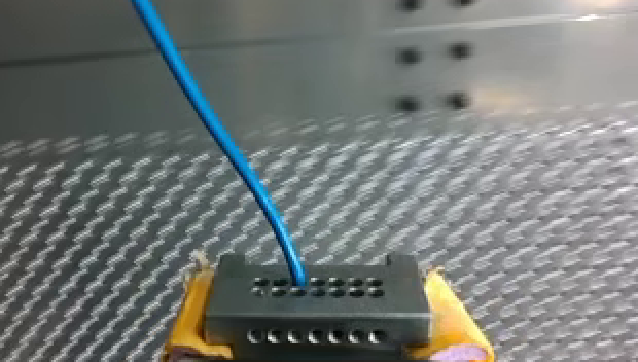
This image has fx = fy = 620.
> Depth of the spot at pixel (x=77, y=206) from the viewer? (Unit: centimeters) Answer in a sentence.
It's about 42.9 centimeters away.
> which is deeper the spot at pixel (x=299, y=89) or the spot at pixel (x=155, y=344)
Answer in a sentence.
That's the spot at pixel (x=155, y=344).
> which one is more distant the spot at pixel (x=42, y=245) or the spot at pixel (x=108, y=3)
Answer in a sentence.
That would be the spot at pixel (x=42, y=245).
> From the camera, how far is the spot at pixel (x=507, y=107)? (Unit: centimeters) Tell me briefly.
Looks like 39.6 centimeters.
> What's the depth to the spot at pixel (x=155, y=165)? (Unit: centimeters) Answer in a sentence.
That's 41.7 centimeters.
